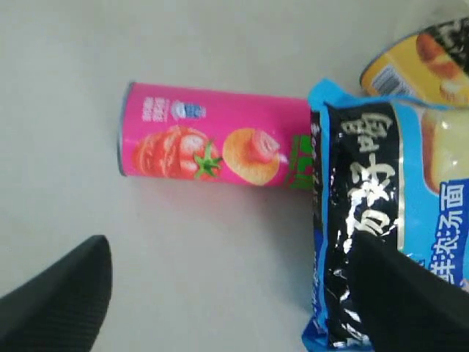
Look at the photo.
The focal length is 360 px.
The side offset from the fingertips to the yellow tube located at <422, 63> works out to 148 millimetres right.
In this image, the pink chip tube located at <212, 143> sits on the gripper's left.
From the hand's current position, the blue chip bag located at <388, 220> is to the right.
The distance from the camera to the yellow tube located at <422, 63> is 280 millimetres.
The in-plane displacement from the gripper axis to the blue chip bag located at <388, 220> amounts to 85 millimetres right and 27 millimetres down.
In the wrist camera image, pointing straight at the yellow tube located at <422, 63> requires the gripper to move up.
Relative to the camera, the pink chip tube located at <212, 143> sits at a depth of 224 millimetres.
